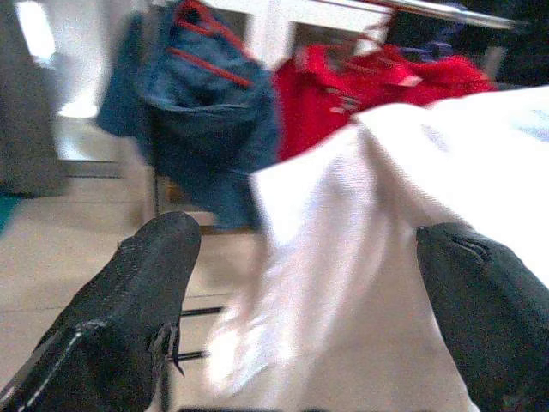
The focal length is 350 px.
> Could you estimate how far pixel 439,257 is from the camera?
8.8cm
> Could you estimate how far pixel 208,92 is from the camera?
59.2cm
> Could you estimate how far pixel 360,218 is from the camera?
12.2cm
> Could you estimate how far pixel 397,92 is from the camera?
65.0cm
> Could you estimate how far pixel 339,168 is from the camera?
12.5cm
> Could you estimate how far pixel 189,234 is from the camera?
9.2cm
